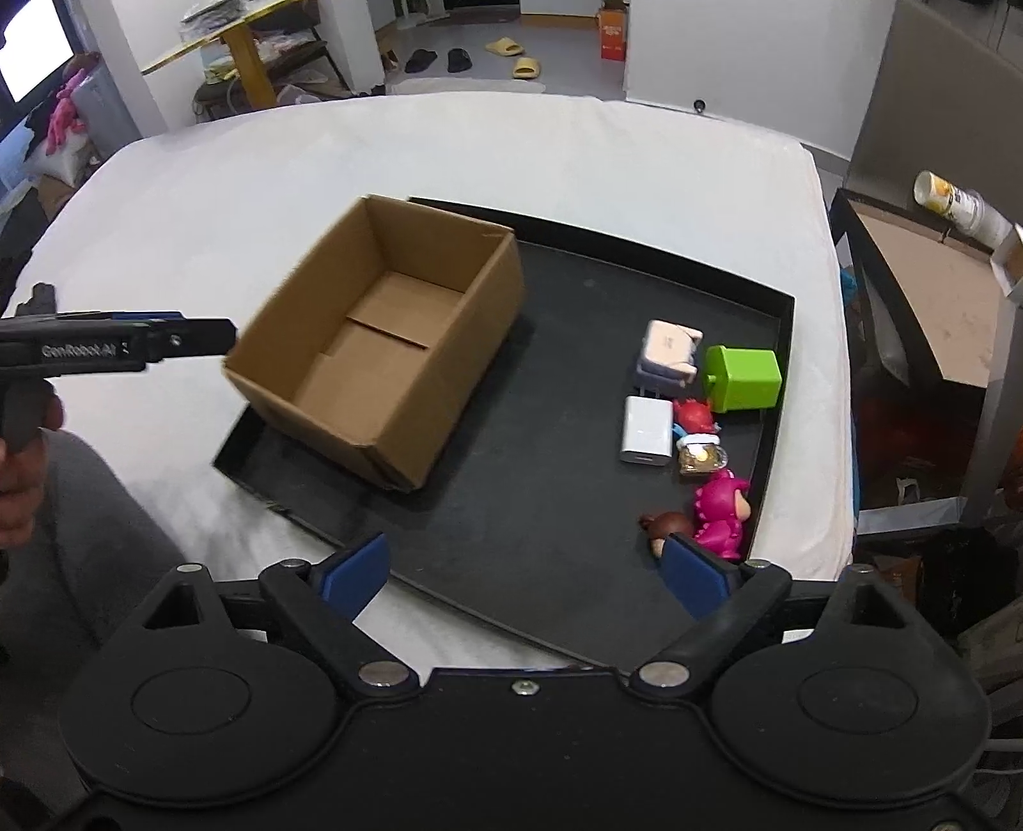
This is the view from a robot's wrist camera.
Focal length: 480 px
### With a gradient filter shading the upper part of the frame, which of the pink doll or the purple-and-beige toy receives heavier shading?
the purple-and-beige toy

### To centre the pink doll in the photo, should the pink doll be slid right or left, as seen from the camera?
left

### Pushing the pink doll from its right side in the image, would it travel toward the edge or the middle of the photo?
the middle

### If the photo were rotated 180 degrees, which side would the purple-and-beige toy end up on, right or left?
left

